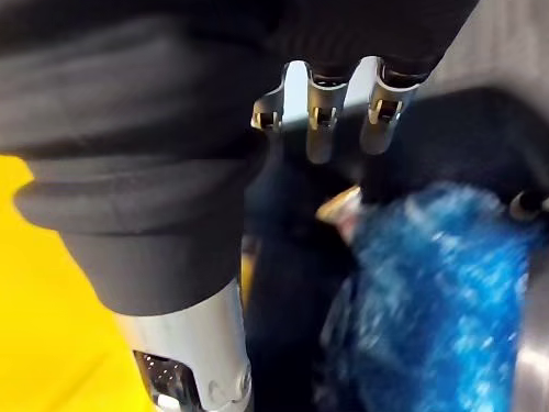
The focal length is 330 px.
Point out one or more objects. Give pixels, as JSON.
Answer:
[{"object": "liner", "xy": [445, 311]}]

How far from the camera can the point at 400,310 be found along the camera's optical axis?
1.200ft

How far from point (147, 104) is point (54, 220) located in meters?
0.027

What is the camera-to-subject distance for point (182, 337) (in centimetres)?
6.6

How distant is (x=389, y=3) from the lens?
69 millimetres

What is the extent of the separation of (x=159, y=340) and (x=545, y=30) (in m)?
0.781

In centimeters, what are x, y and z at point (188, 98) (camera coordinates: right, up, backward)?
(-1.2, 1.5, -4.7)

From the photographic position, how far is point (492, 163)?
0.903 feet

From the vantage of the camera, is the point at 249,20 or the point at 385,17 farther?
the point at 385,17

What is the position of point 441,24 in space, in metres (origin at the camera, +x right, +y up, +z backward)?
(0.040, 0.044, -0.083)

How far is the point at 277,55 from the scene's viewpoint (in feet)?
0.207

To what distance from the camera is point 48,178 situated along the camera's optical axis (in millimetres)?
54

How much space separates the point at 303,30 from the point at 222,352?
0.070 m

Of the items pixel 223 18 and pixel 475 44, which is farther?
pixel 475 44

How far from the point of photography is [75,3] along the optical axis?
0.039m

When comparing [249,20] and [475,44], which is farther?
[475,44]

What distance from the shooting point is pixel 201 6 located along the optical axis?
0.045 m

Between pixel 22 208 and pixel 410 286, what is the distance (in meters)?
0.374
